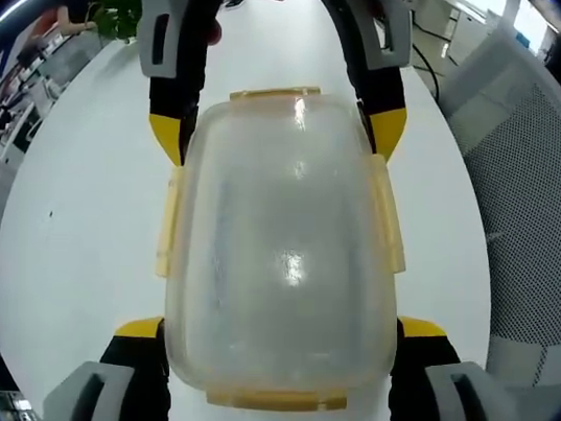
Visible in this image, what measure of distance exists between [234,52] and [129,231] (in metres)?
0.325

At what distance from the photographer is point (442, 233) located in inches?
6.20

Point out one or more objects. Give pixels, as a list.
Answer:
- green plant [119, 6]
- white counter [78, 235]

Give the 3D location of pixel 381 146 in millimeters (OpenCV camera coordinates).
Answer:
(55, -35, 109)

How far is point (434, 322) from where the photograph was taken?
5.11 inches

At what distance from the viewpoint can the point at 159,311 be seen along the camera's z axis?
158 mm

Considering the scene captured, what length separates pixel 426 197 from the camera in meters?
0.172

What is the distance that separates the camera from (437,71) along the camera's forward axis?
142.8 cm

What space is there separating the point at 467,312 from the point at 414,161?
15.6 centimetres

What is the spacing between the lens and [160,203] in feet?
0.655

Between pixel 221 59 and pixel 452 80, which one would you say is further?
pixel 221 59

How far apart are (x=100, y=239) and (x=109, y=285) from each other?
0.058 m

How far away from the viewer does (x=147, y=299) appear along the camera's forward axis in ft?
0.536

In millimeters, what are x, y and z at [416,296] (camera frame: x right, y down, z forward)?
(107, 67, 141)

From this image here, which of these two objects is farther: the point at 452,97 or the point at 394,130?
the point at 452,97

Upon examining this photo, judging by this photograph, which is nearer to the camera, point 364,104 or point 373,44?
point 373,44

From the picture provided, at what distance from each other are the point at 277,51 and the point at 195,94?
0.275 meters

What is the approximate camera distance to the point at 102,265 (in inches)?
7.12
